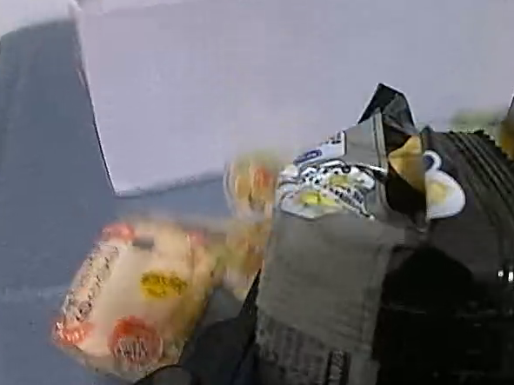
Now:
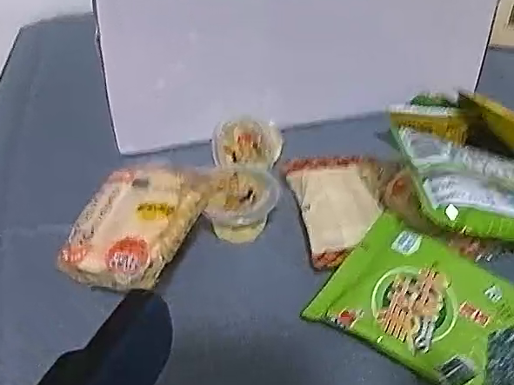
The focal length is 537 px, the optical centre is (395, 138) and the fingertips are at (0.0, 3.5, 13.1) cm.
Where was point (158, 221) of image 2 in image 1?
[169, 298]
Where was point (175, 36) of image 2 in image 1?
[173, 59]
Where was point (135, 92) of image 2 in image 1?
[129, 124]
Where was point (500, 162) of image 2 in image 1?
out of view
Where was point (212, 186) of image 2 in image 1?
[229, 246]
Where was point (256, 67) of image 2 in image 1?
[272, 91]
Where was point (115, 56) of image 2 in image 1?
[108, 85]
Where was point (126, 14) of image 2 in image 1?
[122, 36]
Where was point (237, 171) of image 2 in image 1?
[257, 223]
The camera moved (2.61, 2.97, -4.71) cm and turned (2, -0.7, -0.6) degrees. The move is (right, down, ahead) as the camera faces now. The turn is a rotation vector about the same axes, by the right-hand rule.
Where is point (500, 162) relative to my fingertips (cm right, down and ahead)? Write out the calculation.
In image 1: out of view, so can't triangulate
Depth ≈ 33.3 cm
Right of the camera = (x − centre x) × depth ÷ focal length = (500 − 395) × 33.3 ÷ 537 = 6.5 cm
Down from the camera = (y − centre y) × depth ÷ focal length = (162 − 138) × 33.3 ÷ 537 = 1.5 cm
From the fingertips = (right, down, depth) − fingertips = (6.5, 1.5, 33.3) − (0.0, 3.5, 13.1) = (6.5, -2.0, 20.2) cm
Is that point where the fingertips would close? no
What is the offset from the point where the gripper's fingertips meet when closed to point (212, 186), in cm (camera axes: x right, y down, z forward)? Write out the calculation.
In image 1: (229, 246)
Lens distortion: small
Without the rotation = (229, 246) rotated by (-2, 0.7, 0.6) degrees = (234, 263)
Disparity in y = 263 − 186 = 77 px
Pixels from centre = 263 − 138 = 125 px
Depth = (focal length × move down − pixels from centre × move ahead) ÷ disparity = (537 × 2.97 − 125 × (-4.71)) ÷ 77 = (1594.89 − (-588.75)) ÷ 77 = 2183.64 ÷ 77 = 28.4 cm
Right of the camera ≈ -10.0 cm
Down from the camera ≈ 2.6 cm
From the fingertips = (right, down, depth) − fingertips = (-10.0, 2.6, 28.4) − (0.0, 3.5, 13.1) = (-10.0, -0.9, 15.3) cm
Is that point where the fingertips would close? no
